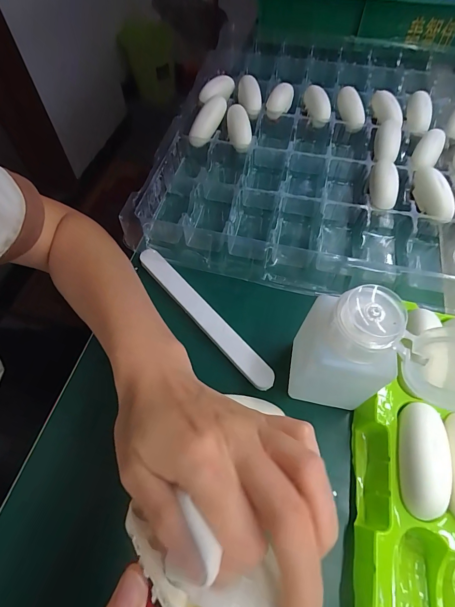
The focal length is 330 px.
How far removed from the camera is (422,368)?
6.94 inches

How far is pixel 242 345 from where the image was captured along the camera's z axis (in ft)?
0.903

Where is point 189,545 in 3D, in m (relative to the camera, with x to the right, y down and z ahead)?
(-0.014, 0.088, 0.121)

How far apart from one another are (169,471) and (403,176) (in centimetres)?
37.3

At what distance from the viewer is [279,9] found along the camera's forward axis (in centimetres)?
47.5

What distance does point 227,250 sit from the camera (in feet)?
1.054

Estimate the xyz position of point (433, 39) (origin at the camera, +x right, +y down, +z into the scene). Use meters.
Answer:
(0.318, -0.407, 0.515)

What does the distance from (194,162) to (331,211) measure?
0.571ft

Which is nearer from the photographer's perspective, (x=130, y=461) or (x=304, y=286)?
(x=130, y=461)

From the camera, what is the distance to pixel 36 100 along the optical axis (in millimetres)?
1035

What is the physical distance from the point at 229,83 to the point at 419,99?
23.7cm

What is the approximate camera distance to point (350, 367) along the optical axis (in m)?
0.193

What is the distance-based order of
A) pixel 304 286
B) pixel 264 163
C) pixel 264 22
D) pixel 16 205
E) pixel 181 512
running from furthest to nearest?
pixel 264 22
pixel 264 163
pixel 304 286
pixel 16 205
pixel 181 512

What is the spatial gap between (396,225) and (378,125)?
0.142 m

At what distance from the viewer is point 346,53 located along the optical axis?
0.525m

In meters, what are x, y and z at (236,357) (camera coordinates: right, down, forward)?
(0.008, 0.044, 0.271)

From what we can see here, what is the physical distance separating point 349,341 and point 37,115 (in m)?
1.251

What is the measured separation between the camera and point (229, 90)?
43.2 centimetres

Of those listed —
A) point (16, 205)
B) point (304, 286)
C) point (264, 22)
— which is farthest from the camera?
point (264, 22)

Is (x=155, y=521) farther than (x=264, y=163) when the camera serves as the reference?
No

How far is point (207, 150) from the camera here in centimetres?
37.8

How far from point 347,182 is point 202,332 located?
24.7 cm

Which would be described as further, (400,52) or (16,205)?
(400,52)
